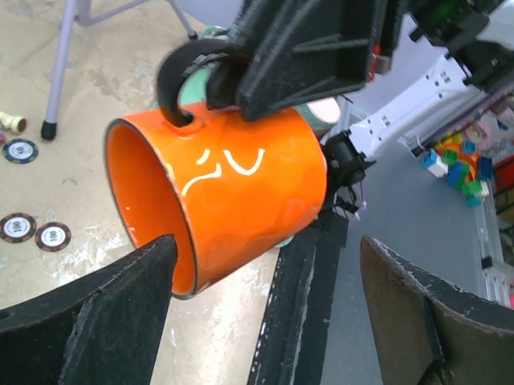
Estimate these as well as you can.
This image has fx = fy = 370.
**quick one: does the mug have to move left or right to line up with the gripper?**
Right

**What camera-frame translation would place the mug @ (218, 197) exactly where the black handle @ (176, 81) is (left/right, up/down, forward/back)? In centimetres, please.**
1.5 cm left, 4.5 cm up, 0.9 cm back

